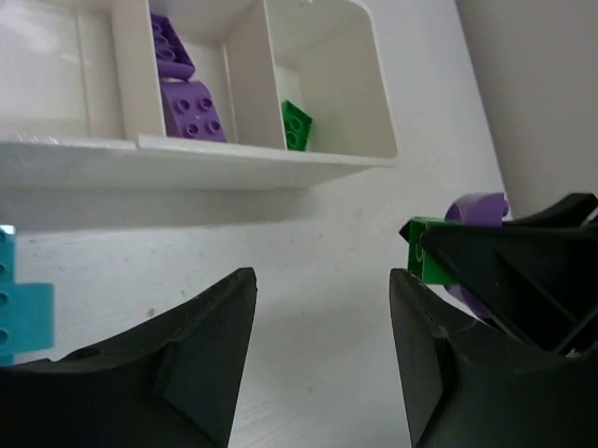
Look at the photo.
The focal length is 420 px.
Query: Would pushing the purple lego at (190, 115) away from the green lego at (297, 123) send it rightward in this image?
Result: No
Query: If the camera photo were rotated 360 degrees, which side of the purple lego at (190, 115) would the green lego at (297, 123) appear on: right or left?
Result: Right
